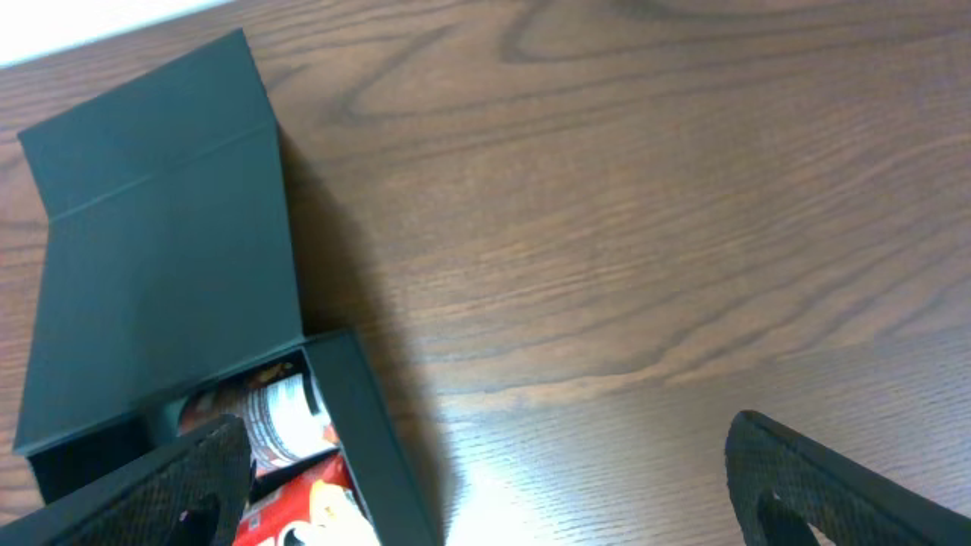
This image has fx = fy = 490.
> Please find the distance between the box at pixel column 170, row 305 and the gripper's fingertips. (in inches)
About 12.0 in.
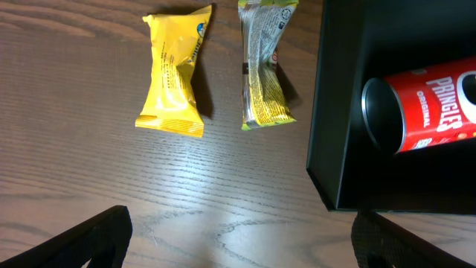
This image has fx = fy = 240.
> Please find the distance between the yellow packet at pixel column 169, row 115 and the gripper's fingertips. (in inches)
About 5.9 in.
